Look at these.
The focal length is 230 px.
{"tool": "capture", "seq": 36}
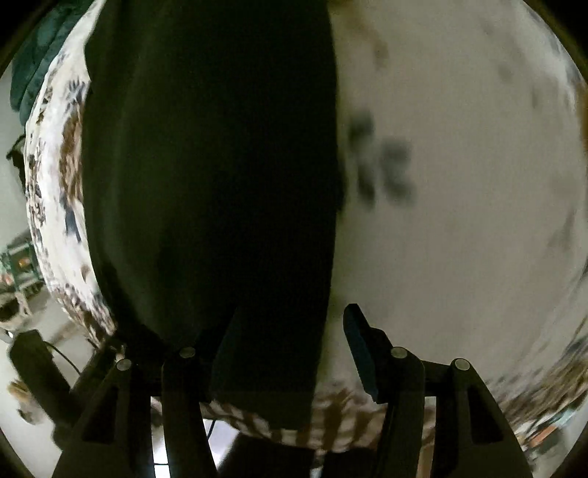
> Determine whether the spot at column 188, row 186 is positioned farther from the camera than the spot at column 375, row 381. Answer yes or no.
Yes
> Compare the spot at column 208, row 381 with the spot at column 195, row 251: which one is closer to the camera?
spot at column 208, row 381
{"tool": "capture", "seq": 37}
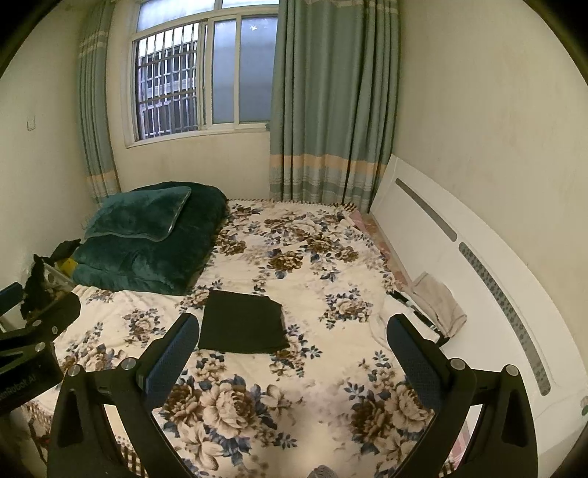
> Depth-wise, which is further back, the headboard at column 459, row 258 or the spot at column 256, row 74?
spot at column 256, row 74
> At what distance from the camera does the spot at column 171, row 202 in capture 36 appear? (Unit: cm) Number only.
12.0
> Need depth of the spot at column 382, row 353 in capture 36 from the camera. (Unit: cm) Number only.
7.5
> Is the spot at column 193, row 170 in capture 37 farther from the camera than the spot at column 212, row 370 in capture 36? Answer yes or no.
Yes
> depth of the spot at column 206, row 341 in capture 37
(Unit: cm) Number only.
71.9
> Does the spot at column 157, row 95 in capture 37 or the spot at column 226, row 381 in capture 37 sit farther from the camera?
spot at column 157, row 95 in capture 37
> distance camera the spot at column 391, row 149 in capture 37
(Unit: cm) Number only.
144.2
